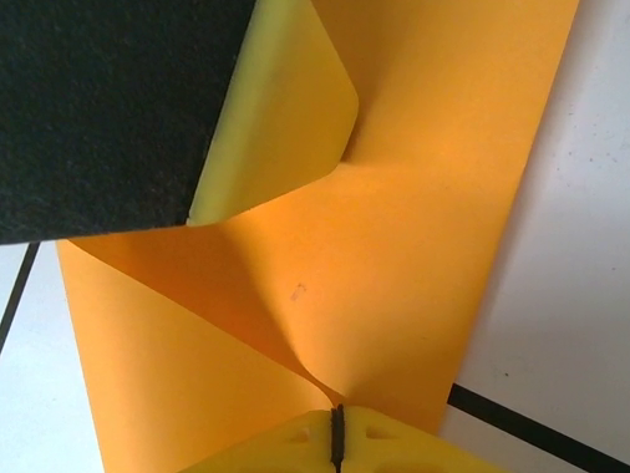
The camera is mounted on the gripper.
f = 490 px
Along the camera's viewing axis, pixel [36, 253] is thirteen centimetres out.
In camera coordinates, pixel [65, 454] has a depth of twelve centimetres.
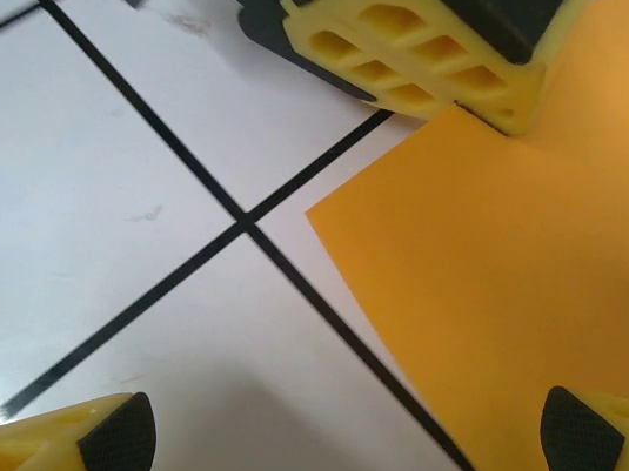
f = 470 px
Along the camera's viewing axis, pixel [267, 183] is fourteen centimetres out.
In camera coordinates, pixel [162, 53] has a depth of fifteen centimetres.
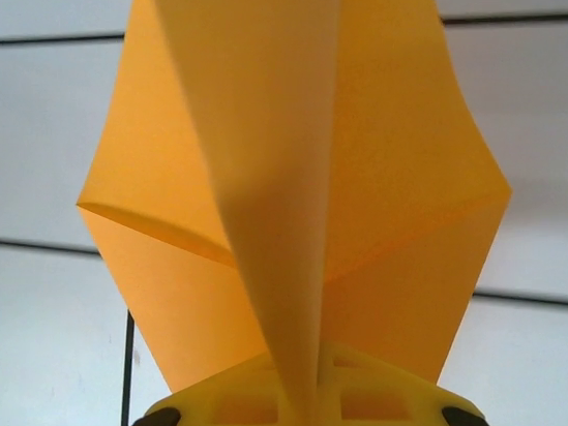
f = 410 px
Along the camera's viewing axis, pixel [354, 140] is nine centimetres out.
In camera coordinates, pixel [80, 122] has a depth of nineteen centimetres.
